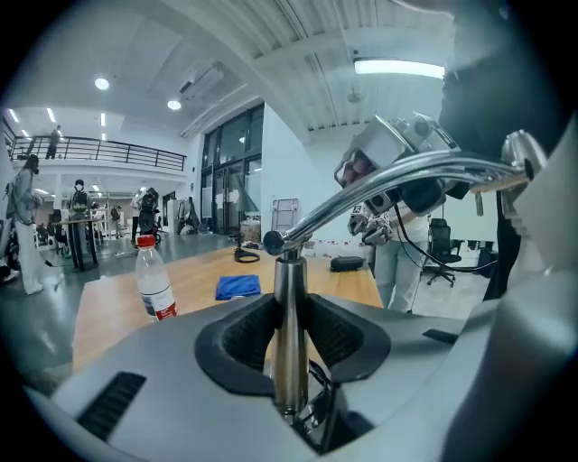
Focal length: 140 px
Prompt: Depth to the spot at pixel (216,152), please. Report lengths in m.
Response: 4.21

Prompt: Depth to the spot at pixel (330,109), please. Report lengths in m.
Response: 1.90

Prompt: Depth to the spot at pixel (226,204), please. Report lengths in m.
Response: 4.29

Prompt: Depth to the spot at pixel (225,242), please. Report lengths in m.
Response: 3.53

Prompt: Depth to the spot at pixel (195,273), please. Report lengths in m.
Response: 0.53

Prompt: Depth to the spot at pixel (215,174), please. Report lengths in m.
Response: 4.40

